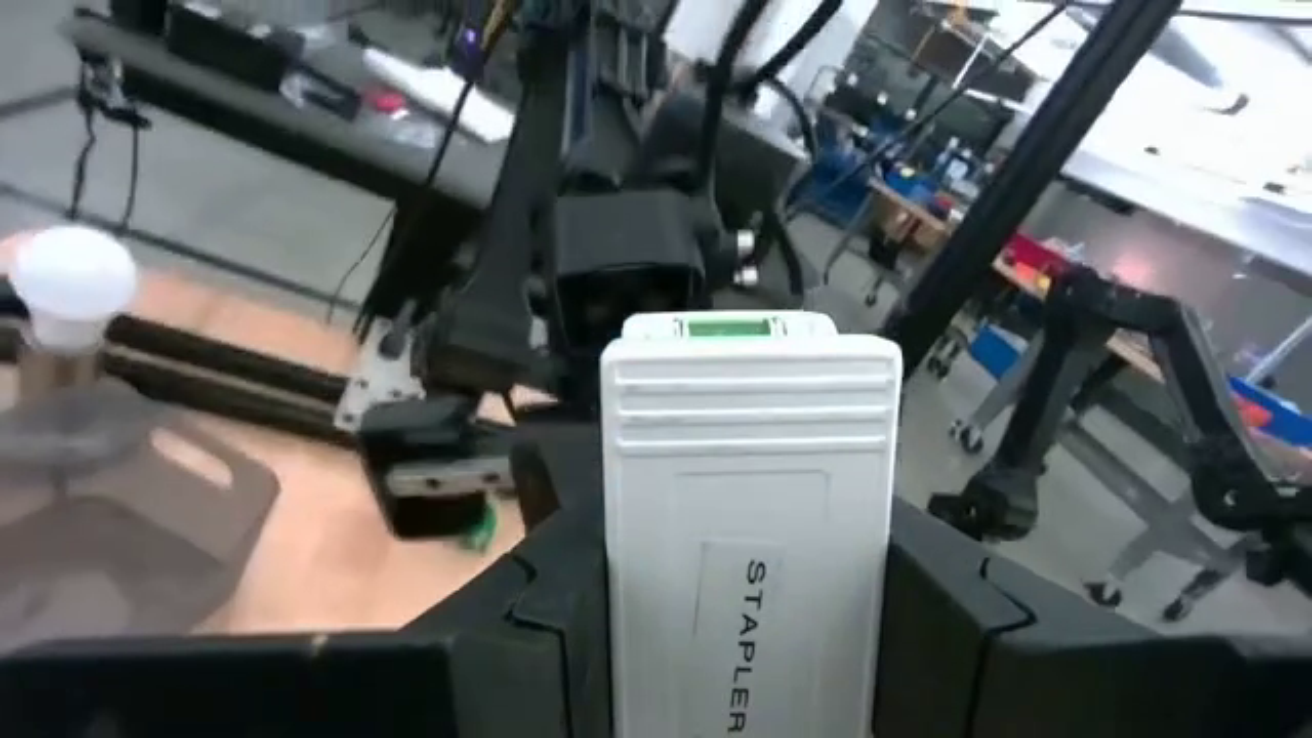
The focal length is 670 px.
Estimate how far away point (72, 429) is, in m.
0.43
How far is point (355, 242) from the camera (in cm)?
267.4
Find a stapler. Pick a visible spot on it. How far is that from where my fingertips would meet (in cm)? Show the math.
Where the fingertips would meet: pixel (722, 491), depth ~ 11.0 cm
Stapler: pixel (749, 511), depth ~ 7.7 cm
Forward = object depth - fingertip depth = 7.7 - 11.0 = -3.3 cm
Right of the fingertips ~ 0.0 cm
Down from the fingertips ~ -0.3 cm
Total distance = sqrt(forward**2 + right**2 + down**2) = sqrt((-3.3)**2 + 0.0**2 + (-0.3)**2) = 3.3 cm
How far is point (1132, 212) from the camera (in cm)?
435.7
